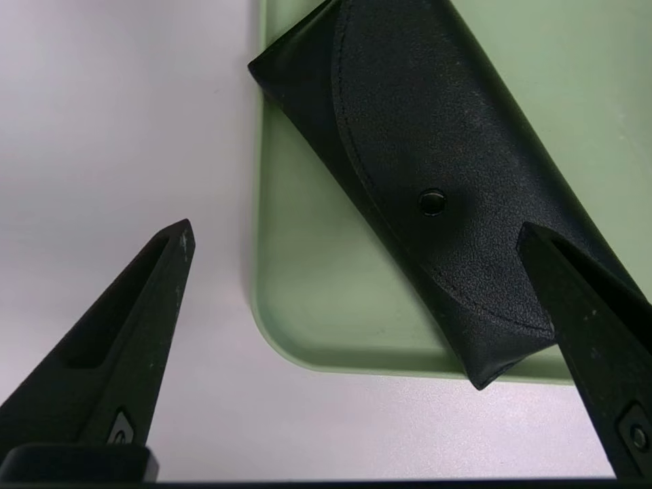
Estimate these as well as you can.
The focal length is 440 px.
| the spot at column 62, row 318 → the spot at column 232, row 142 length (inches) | 4.6 |
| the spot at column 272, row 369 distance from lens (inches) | 8.2 |
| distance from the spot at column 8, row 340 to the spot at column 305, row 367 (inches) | 5.7 |
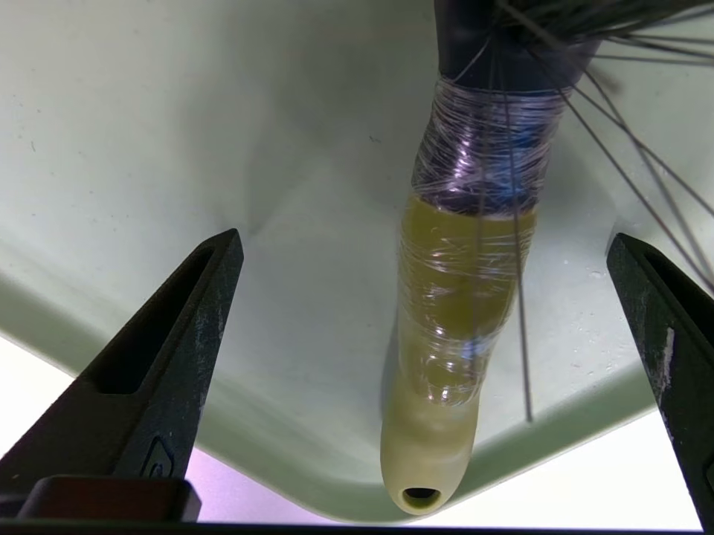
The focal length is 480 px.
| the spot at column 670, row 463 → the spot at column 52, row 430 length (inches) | 7.7 |
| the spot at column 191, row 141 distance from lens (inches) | 4.5 |
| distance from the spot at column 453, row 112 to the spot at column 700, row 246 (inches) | 3.2 |
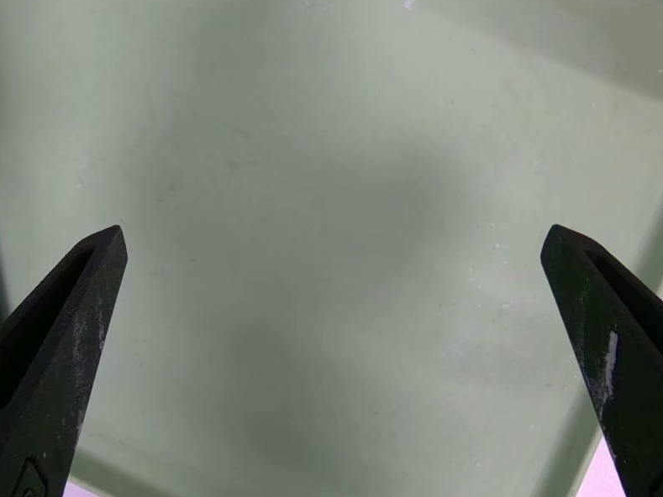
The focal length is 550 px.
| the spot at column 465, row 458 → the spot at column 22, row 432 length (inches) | 7.2 |
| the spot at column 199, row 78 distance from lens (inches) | 8.7 |
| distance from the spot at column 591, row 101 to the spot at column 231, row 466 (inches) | 7.9 |
